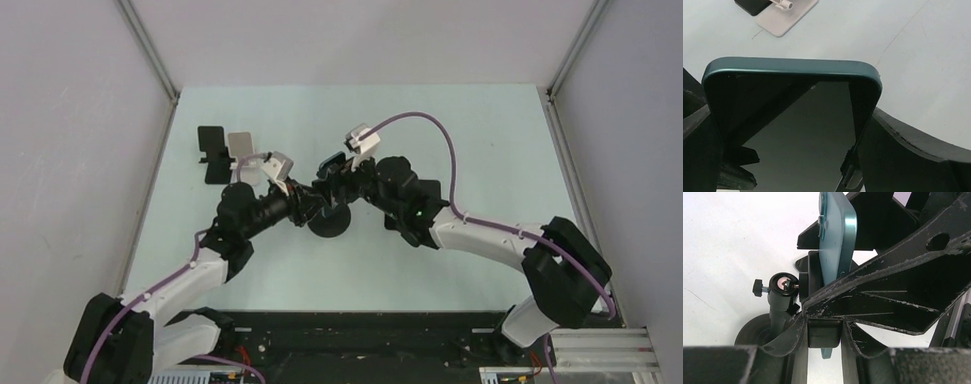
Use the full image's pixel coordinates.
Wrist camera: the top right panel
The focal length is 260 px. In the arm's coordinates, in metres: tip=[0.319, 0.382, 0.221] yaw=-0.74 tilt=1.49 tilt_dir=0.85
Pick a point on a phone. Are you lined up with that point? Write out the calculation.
Phone: at (796, 131)
Going straight down, the gripper lands at: (826, 178)
Gap right in the picture ≈ 0.007 m (measured parallel to the ground, though from here the point appears left of the landing spot)
Gap up in the picture ≈ -0.027 m (measured parallel to the ground, though from here the point appears above the landing spot)
Picture right, in the arm's axes = (cos(yaw), sin(yaw)) = (cos(-0.74), sin(-0.74)) = (0.738, -0.674)
Picture up, in the arm's axes = (-sin(yaw), cos(yaw)) = (0.674, 0.738)
Move = gap right * picture right + gap up * picture up = 0.007 * (0.738, -0.674) + (-0.027) * (0.674, 0.738) = (-0.013, -0.025) m
Goal = tip + move = (0.319, 0.382) + (-0.013, -0.025) = (0.306, 0.357) m
Length of the move = sqrt((-0.013)^2 + (-0.025)^2) = 0.028 m
Lined up (within 0.02 m)? 0.028 >= 0.02, so no
